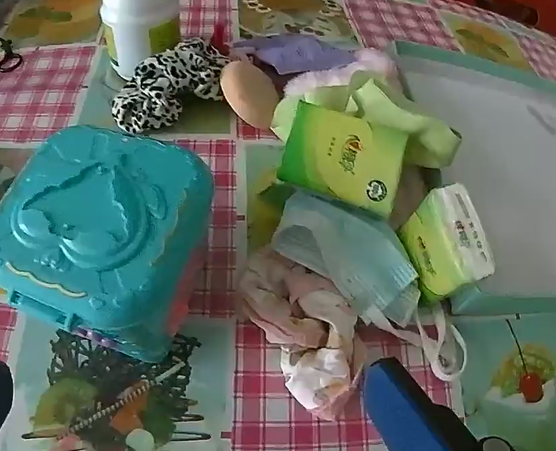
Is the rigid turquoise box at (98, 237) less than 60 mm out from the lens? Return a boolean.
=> False
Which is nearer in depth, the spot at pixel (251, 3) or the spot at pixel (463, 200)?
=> spot at pixel (463, 200)
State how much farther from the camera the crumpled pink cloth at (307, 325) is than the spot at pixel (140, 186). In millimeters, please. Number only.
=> 47
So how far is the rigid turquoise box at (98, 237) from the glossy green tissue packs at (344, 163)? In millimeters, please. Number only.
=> 131
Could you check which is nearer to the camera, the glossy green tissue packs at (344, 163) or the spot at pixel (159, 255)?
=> spot at pixel (159, 255)
